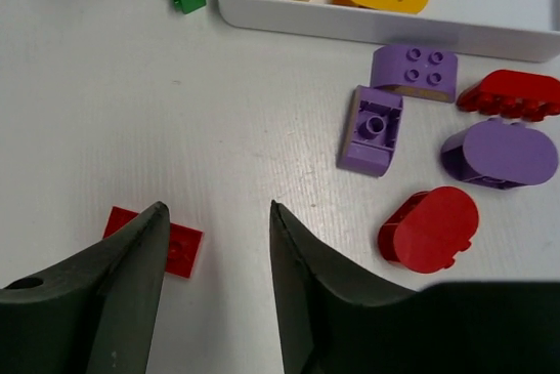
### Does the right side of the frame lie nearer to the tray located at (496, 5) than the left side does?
Yes

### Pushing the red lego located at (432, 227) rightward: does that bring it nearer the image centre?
No

